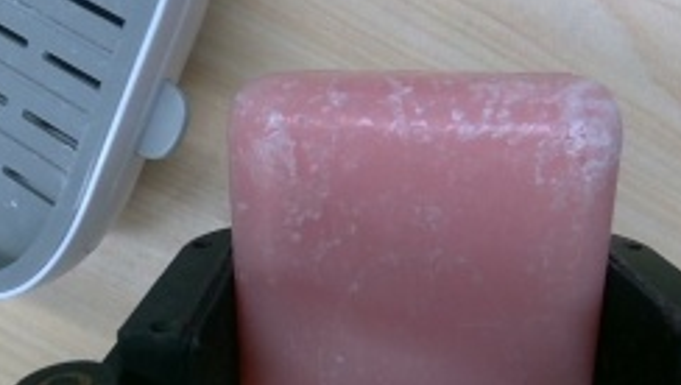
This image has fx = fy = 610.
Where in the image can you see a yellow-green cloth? I'd need a view that shows the yellow-green cloth, and this one doesn't.
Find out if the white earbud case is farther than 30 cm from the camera I don't see a white earbud case.
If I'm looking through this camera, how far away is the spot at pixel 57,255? Around 15.3 cm
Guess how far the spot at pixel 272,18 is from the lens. Around 19.1 cm
